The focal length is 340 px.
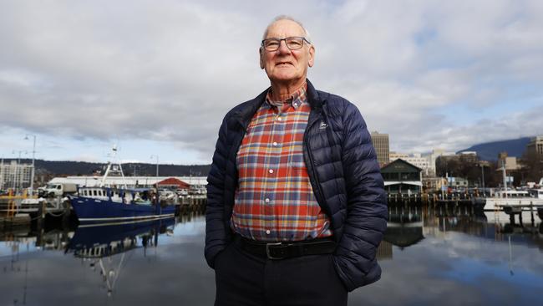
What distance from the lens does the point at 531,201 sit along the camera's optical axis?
3105cm

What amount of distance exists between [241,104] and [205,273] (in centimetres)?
915

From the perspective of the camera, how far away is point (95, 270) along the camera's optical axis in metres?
11.1

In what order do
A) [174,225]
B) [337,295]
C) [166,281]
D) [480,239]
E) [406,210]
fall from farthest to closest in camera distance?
1. [406,210]
2. [174,225]
3. [480,239]
4. [166,281]
5. [337,295]

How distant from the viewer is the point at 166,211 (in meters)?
32.4

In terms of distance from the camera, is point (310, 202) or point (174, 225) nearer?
point (310, 202)

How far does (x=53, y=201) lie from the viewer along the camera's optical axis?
2694 centimetres

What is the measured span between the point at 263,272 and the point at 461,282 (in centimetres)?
961

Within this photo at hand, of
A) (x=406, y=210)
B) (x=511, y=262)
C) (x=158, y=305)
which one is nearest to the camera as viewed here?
(x=158, y=305)

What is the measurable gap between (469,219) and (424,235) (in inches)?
502

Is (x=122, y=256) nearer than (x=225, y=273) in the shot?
No

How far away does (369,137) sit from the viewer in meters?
1.83

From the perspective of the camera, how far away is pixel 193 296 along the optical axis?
787 centimetres

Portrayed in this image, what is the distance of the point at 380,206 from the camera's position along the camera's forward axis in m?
1.71

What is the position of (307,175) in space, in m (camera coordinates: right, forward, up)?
(0.19, 1.74, -0.11)

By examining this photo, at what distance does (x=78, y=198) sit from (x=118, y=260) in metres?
12.7

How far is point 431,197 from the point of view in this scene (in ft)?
151

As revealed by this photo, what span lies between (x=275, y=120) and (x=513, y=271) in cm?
1199

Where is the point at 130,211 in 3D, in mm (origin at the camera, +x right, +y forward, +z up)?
(-10983, 26500, -4530)

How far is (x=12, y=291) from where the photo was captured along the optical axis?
8.45m

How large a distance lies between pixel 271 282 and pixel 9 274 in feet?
39.5

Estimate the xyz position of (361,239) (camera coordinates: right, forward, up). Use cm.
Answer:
(44, 165, -42)

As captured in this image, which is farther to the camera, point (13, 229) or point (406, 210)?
point (406, 210)
